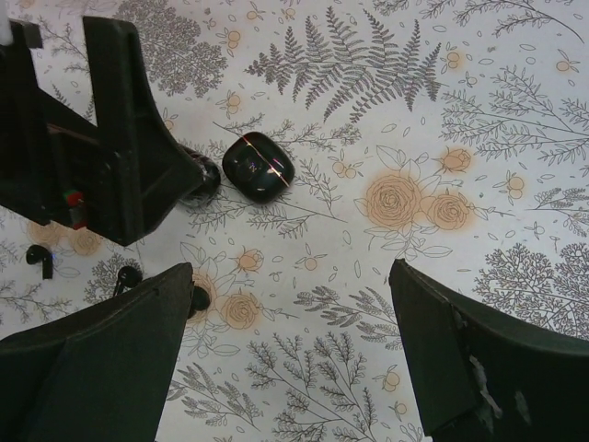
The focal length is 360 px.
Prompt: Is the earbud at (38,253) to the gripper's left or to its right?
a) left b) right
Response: a) left

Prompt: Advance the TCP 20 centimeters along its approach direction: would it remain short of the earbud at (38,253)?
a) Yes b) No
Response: b) No

